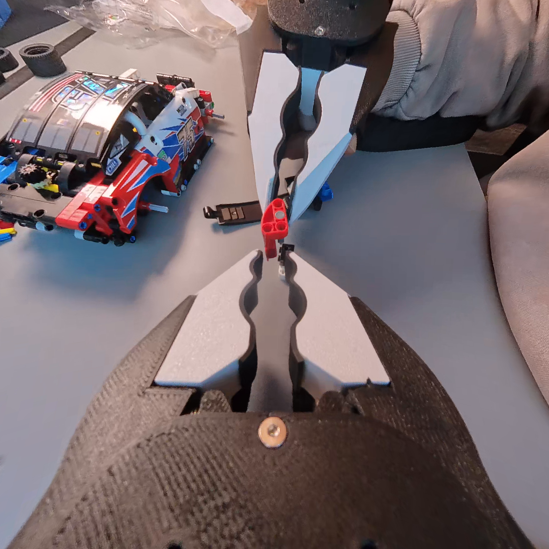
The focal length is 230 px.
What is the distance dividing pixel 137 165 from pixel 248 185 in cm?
9.9

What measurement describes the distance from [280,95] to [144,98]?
163mm

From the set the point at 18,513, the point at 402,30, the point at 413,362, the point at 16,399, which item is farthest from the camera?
the point at 402,30

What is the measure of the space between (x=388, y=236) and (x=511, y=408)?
0.144m

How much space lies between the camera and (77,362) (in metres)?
0.151

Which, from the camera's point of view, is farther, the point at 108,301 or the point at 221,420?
the point at 108,301

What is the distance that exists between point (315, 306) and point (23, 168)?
0.206 meters

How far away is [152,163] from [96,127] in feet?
0.128

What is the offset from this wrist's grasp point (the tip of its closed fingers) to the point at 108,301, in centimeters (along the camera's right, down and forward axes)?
(-12.4, 3.5, 1.9)

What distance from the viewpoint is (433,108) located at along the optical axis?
250 millimetres

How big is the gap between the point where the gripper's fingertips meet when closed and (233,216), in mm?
78

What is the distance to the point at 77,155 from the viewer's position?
0.160 m

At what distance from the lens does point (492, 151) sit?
36.2 cm

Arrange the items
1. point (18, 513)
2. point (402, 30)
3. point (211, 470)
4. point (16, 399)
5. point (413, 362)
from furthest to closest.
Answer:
point (402, 30), point (16, 399), point (18, 513), point (413, 362), point (211, 470)

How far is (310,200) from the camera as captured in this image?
147 millimetres

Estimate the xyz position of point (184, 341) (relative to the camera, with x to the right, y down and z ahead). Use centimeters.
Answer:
(-3.0, 2.2, 7.5)

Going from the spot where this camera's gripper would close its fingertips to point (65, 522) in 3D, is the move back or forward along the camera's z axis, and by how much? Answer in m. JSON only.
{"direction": "back", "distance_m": 0.114}

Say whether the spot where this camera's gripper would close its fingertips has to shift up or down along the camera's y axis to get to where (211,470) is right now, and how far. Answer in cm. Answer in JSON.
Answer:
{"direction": "down", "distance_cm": 5.2}

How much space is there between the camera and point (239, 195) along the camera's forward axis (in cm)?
22.9

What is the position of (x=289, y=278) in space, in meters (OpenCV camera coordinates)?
(0.008, 0.002, 0.124)

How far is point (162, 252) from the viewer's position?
19.4cm

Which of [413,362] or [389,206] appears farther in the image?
[389,206]

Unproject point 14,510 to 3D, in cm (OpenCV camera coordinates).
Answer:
(-13.2, 12.0, 11.7)

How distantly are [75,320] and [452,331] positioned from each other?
10.77 inches

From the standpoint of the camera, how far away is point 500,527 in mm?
41

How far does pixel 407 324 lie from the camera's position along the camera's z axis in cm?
17.2

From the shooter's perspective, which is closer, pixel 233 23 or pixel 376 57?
pixel 376 57
